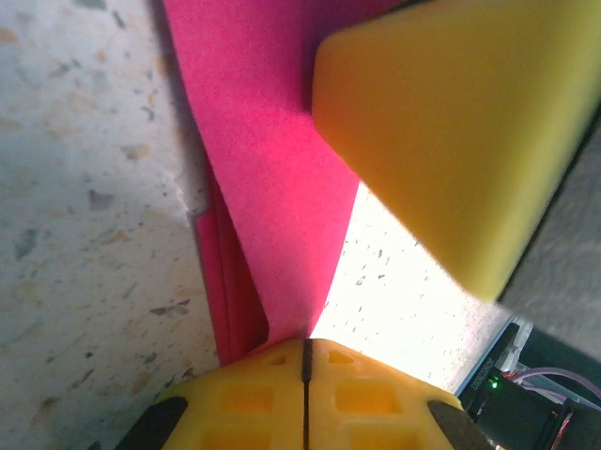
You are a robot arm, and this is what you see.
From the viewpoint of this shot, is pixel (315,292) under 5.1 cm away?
Nope.
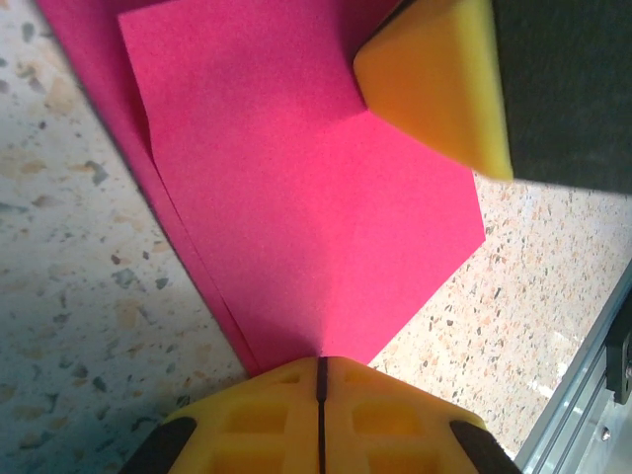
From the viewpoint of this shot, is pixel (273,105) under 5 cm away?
Nope.
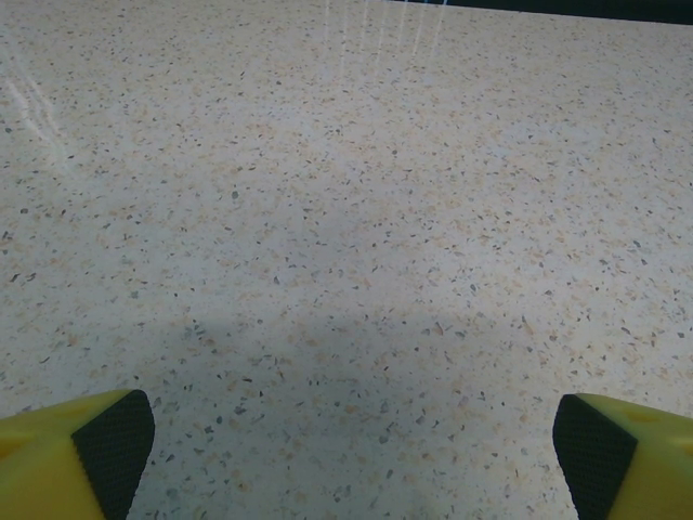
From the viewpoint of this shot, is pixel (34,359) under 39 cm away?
Yep.
